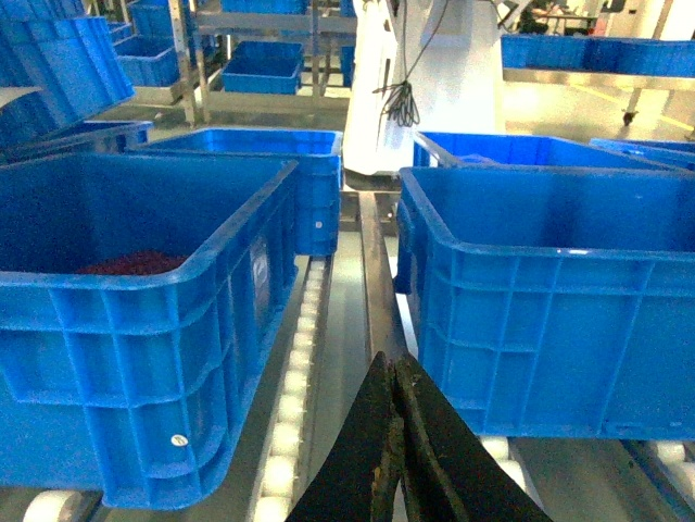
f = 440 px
Input: distance camera the spot at (349, 456)
a) 249 millimetres b) 108 millimetres c) 71 millimetres d) 164 millimetres
Output: c
Input: Compute the norm of the vector from the spot at (305, 321) to the box near (553, 282).
a) 664 millimetres b) 152 millimetres c) 1386 millimetres d) 318 millimetres
Output: d
Input: how far the spot at (106, 437) from the spot at (209, 415)
a) 30 millimetres b) 60 millimetres
Output: b
Input: Determine the distance from the spot at (349, 456) to the spot at (633, 300).
a) 301 millimetres b) 140 millimetres
Output: a
Input: I'm checking: the spot at (305, 321) further than 700 millimetres from the camera?
a) Yes b) No
Output: b
Input: Tell me how far into the scene the box near (553, 282) sits, measured from the camera.
a) 295 millimetres b) 193 millimetres
Output: a
Input: Calculate the distance from the spot at (485, 313) to the spot at (637, 302).
a) 104 millimetres b) 175 millimetres
Output: a
Input: What is the distance between the camera and the spot at (209, 415)?
a) 450 millimetres b) 291 millimetres
Output: b
